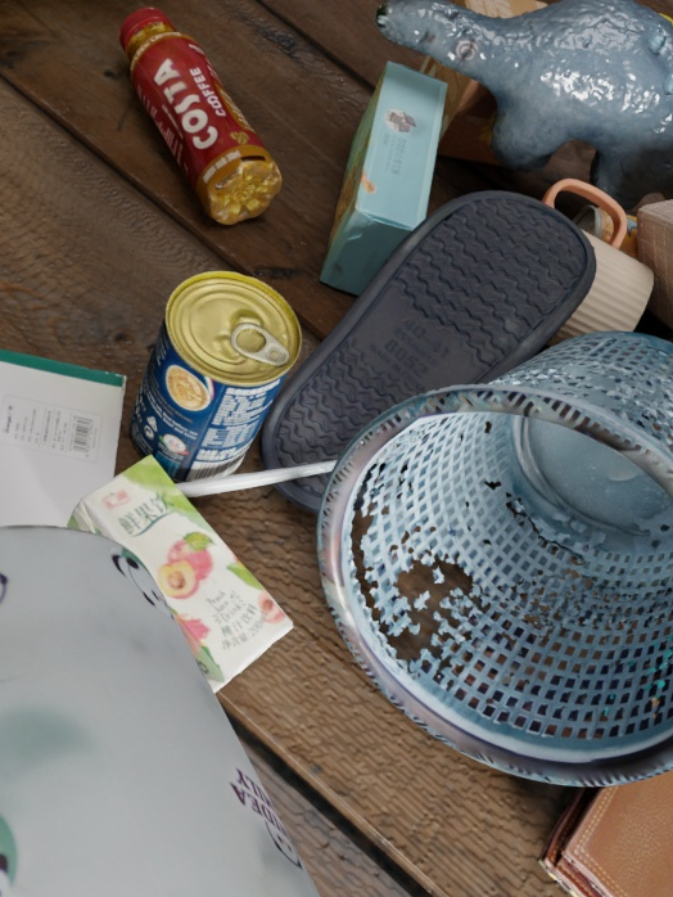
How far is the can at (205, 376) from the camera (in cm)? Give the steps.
Endpoints: (260, 280), (161, 467)
True span: about 12.1 cm
Span in pixels = sqrt((260 - 161)^2 + (467 - 280)^2) = 212 px
Focal length: about 1180 px
Depth = focal length * true span / span in pixels = 1180 * 12.1 / 212 = 67.3 cm
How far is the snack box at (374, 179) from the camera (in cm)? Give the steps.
Endpoints: (414, 70), (361, 293)
True span: about 16.4 cm
Span in pixels = sqrt((414 - 361)^2 + (293 - 70)^2) = 229 px
Depth = focal length * true span / span in pixels = 1180 * 16.4 / 229 = 84.5 cm
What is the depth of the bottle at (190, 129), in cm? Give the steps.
Endpoints: (134, 11), (258, 217)
True span: about 17.1 cm
Span in pixels = sqrt((258 - 134)^2 + (217 - 11)^2) = 240 px
Depth = focal length * true span / span in pixels = 1180 * 17.1 / 240 = 84.1 cm
